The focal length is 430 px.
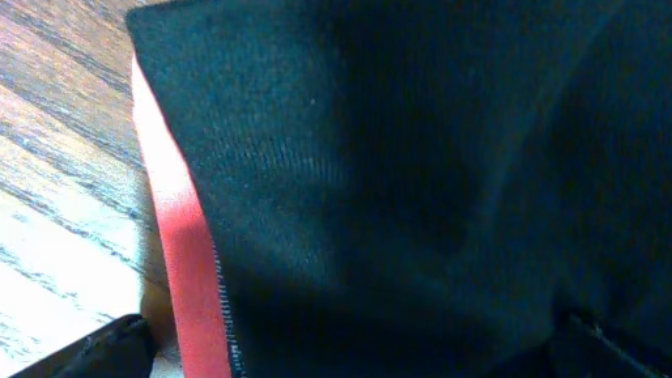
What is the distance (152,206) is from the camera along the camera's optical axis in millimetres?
98

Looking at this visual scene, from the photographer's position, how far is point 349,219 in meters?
0.093

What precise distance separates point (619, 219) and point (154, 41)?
0.365 feet

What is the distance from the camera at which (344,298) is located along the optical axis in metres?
0.095

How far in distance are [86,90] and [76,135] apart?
1.0 centimetres

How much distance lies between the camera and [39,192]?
0.096 metres

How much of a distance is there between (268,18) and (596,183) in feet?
0.271

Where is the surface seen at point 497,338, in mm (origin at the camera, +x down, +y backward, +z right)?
(34, -96, 37)

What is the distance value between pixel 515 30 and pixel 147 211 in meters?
0.091

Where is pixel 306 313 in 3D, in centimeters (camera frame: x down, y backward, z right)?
(2.8, -9.6, -0.6)

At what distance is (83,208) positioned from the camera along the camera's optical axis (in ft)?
0.317

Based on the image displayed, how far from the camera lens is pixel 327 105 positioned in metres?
0.092

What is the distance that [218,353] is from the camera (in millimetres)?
98

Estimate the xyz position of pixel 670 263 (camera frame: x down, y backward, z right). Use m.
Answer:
(0.017, -0.095, 0.078)

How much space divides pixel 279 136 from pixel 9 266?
6.7cm

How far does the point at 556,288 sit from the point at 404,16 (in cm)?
7.0

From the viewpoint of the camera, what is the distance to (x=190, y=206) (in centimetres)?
9.6

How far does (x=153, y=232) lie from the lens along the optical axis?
98 millimetres
